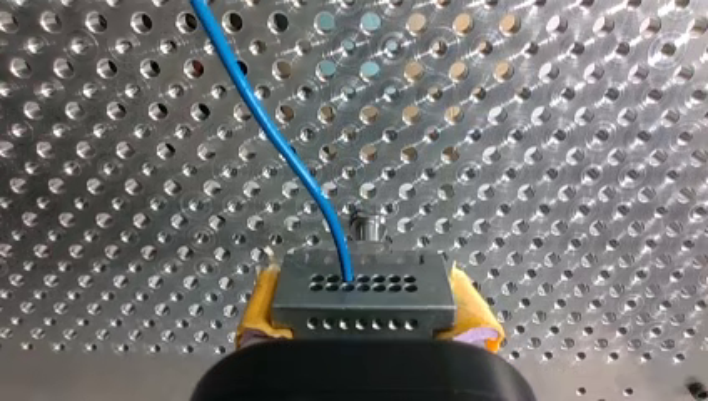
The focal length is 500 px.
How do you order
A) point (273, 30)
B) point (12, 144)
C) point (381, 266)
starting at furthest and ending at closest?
point (12, 144) → point (273, 30) → point (381, 266)

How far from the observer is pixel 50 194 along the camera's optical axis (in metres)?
0.27

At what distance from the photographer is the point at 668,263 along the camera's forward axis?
0.28 meters

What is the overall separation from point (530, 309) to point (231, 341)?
0.18m

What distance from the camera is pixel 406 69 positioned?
0.23 m

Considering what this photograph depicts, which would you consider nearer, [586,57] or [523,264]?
[586,57]

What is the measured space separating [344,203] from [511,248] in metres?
0.10

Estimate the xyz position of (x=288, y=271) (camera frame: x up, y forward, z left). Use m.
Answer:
(-0.014, 0.124, 0.017)

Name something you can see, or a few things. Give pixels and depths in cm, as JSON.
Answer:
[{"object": "connector", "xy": [363, 304], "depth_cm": 11.3}]

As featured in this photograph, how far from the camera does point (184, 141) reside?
250mm

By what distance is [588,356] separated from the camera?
1.021 feet

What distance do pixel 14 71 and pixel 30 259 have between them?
0.11 meters

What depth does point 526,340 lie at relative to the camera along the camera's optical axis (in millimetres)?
306

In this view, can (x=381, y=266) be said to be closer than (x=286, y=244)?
Yes

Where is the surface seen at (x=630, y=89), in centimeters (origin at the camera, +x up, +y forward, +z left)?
(5.7, 23.2, -12.6)

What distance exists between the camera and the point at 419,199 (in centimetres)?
26.2

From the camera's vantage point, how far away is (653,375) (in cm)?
31.8

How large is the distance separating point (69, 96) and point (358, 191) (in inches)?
5.74
